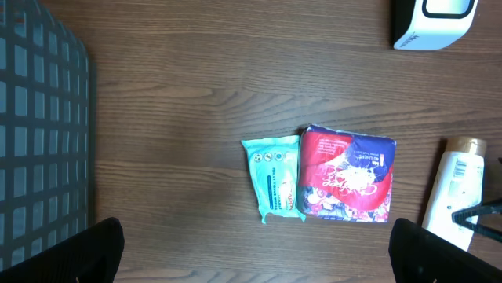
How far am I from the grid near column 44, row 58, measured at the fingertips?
29.4 centimetres
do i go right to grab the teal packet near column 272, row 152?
yes
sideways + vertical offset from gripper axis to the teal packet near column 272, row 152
right 3.0 centimetres and down 10.7 centimetres
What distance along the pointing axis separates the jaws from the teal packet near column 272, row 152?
26.1 centimetres
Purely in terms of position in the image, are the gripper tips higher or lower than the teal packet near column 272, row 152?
lower
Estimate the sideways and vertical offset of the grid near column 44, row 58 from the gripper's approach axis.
left 21.3 centimetres and up 3.6 centimetres
